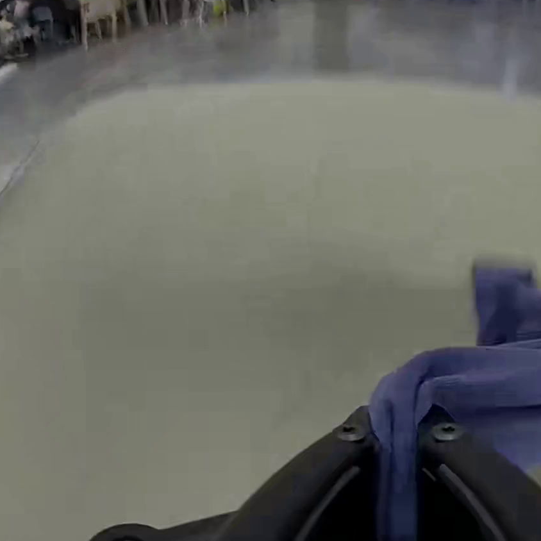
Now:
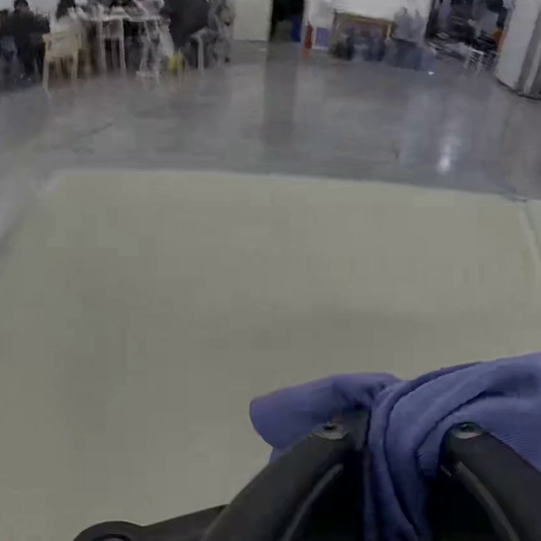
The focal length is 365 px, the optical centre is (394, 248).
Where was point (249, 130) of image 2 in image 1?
[301, 63]
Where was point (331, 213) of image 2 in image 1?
[400, 113]
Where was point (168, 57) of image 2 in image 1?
[212, 3]
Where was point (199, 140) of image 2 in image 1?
[248, 75]
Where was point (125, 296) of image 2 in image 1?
[148, 210]
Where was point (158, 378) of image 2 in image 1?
[177, 305]
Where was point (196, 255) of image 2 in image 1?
[237, 160]
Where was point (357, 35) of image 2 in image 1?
out of view
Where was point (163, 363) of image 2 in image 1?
[185, 286]
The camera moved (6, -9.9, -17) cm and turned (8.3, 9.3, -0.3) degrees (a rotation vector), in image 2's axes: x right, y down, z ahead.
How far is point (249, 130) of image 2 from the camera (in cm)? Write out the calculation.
Match in image 1: (301, 63)
Lens distortion: too large to triangulate
Estimated depth ≈ 272.4 cm
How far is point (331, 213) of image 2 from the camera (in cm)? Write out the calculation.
Match in image 1: (400, 113)
Lens distortion: too large to triangulate
Estimated depth ≈ 103.1 cm
